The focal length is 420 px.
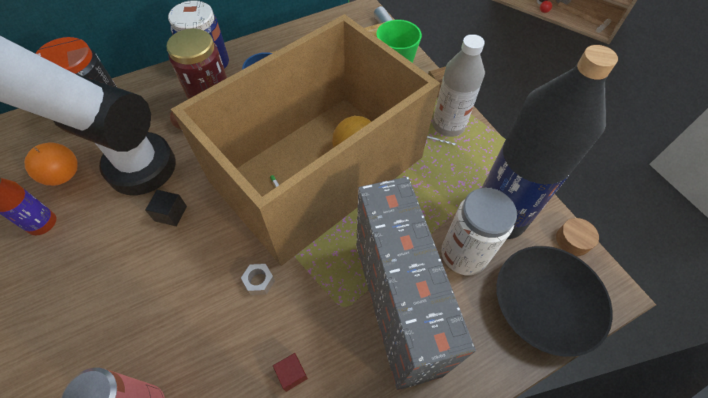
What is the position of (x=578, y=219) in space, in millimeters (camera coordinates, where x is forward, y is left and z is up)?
(630, -338, -32)

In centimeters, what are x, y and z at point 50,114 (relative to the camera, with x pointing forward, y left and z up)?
(49.6, 36.0, 10.0)

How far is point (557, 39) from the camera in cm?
221.7

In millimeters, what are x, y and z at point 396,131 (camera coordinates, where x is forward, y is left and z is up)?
(578, -58, 93)

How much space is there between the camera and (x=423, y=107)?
587 mm

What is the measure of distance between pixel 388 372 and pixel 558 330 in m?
0.238

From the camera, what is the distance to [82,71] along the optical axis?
644 mm

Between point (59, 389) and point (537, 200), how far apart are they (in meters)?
0.654

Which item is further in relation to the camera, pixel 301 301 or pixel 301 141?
pixel 301 141

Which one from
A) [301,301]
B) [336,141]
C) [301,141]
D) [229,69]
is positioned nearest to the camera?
[301,301]

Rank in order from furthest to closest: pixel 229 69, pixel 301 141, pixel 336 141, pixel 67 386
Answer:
1. pixel 229 69
2. pixel 301 141
3. pixel 336 141
4. pixel 67 386

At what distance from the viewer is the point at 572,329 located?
0.563m

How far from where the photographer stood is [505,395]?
0.527m

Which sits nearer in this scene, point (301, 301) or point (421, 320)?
point (421, 320)

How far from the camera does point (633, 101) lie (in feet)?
6.519

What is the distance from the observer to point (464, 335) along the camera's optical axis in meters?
0.399

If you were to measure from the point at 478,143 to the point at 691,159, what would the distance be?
1.408 metres

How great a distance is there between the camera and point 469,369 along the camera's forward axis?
0.542 m

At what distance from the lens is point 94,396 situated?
0.402 m

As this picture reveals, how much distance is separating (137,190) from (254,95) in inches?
9.60

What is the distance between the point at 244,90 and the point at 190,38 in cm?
15.4

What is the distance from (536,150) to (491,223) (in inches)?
3.82
